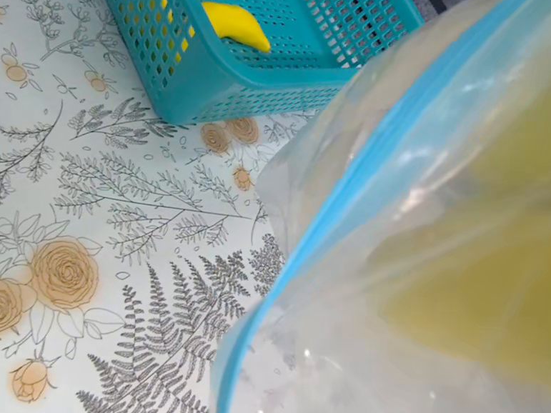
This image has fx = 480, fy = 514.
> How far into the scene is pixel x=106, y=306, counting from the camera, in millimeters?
275 mm
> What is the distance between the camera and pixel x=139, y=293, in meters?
0.29 m
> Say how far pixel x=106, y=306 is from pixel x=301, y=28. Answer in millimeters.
414 mm
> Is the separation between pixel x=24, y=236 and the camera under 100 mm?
no
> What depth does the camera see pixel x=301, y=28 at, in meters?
0.58 m
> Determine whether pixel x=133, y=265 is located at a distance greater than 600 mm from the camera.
no
